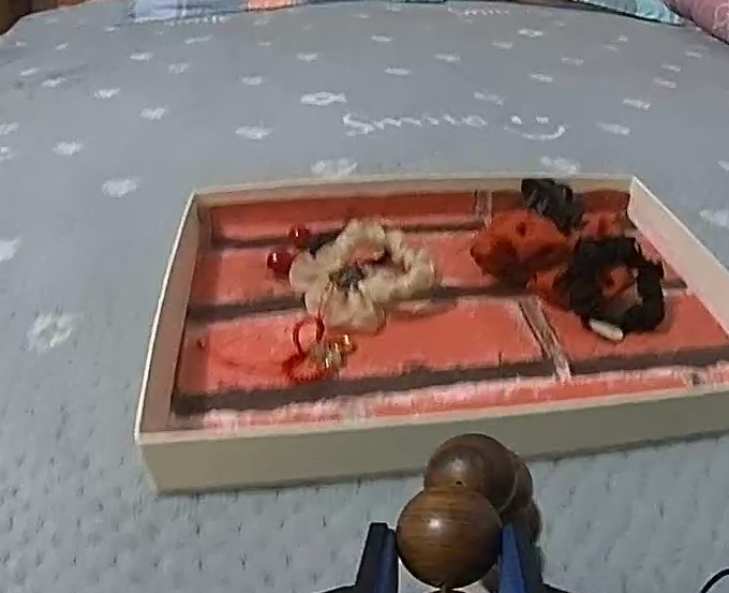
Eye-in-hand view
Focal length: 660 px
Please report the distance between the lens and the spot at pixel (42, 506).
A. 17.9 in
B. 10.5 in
B

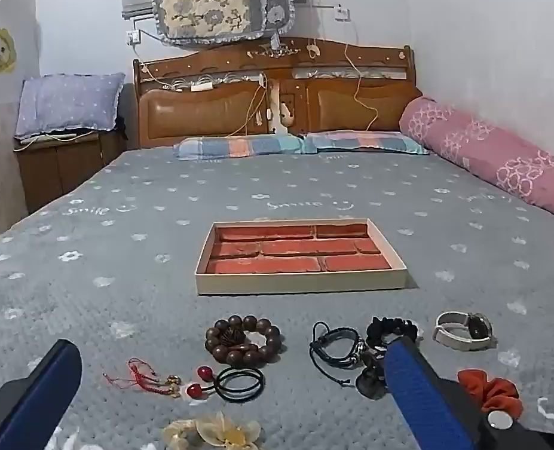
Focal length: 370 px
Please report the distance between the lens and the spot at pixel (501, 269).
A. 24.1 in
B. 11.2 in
A

